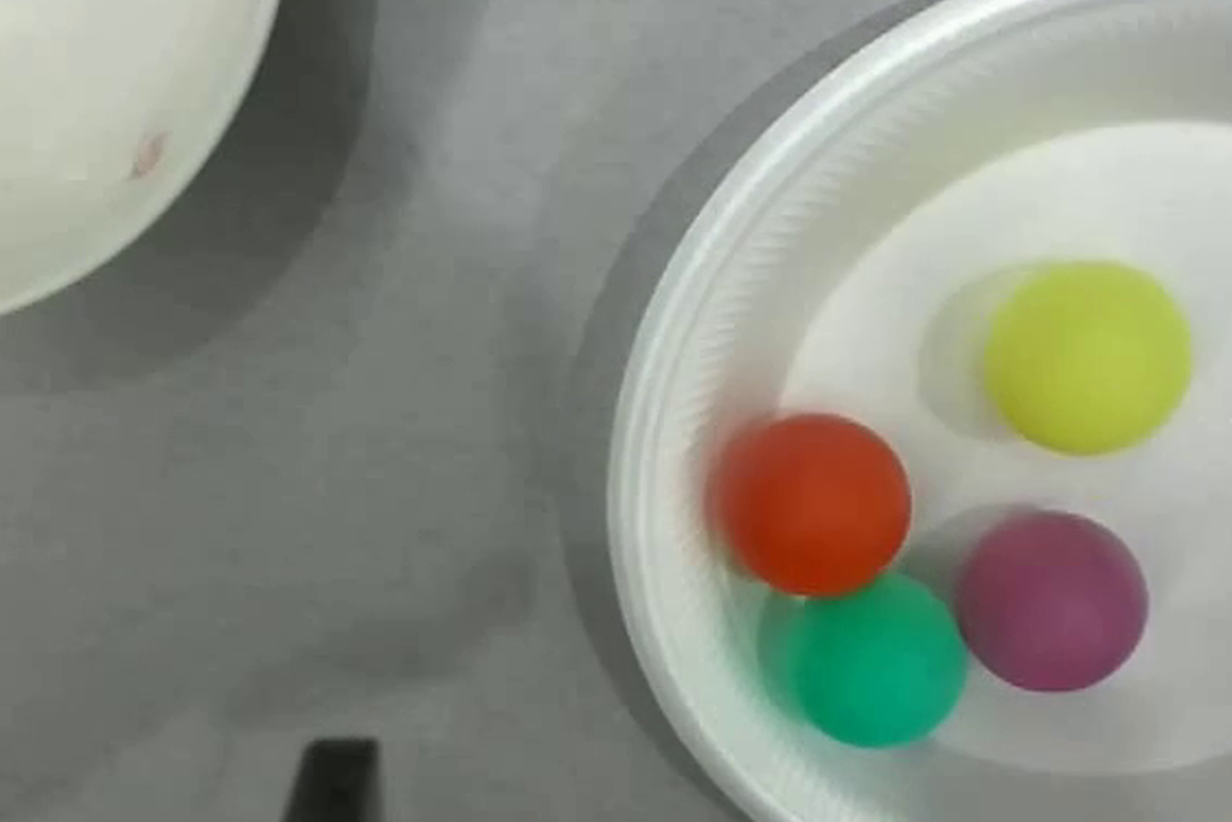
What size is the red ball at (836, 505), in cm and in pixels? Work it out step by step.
True size ≈ 4.2 cm
Edges: (711, 505), (910, 505)
Size in pixels = 910 − 711 = 199 px
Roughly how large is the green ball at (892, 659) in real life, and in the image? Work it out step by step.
True size ≈ 4.2 cm
Edges: (777, 689), (962, 642)
Size in pixels = √((962 − 777)² + (689 − 642)²) = 191 px
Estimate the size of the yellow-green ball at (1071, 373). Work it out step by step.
True size ≈ 3.9 cm
Edges: (1016, 429), (1159, 286)
Size in pixels = √((1159 − 1016)² + (429 − 286)²) = 202 px
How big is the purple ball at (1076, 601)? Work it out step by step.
True size ≈ 3.9 cm
Edges: (956, 601), (1147, 601)
Size in pixels = 1147 − 956 = 191 px
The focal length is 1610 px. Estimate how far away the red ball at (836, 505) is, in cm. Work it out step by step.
Depth = focal length × true size / size in pixels = 1610 × 4.2 / 199 = 34.0 cm
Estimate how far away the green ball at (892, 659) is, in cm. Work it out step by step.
Depth = focal length × true size / size in pixels = 1610 × 4.2 / 191 = 35.4 cm
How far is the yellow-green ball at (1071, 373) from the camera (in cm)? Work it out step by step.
Depth = focal length × true size / size in pixels = 1610 × 3.9 / 202 = 31.1 cm
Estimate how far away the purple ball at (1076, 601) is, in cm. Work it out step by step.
Depth = focal length × true size / size in pixels = 1610 × 3.9 / 191 = 32.9 cm
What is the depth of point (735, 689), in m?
0.370
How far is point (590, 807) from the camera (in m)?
0.414
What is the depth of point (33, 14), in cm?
33.2
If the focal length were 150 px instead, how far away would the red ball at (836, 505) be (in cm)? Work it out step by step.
Depth = focal length × true size / size in pixels = 150 × 4.2 / 199 = 3.2 cm
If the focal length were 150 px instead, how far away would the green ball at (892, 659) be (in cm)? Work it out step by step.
Depth = focal length × true size / size in pixels = 150 × 4.2 / 191 = 3.3 cm
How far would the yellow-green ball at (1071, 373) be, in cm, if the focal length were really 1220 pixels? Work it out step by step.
Depth = focal length × true size / size in pixels = 1220 × 3.9 / 202 = 23.6 cm
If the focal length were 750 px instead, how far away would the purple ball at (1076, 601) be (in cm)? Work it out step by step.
Depth = focal length × true size / size in pixels = 750 × 3.9 / 191 = 15.3 cm
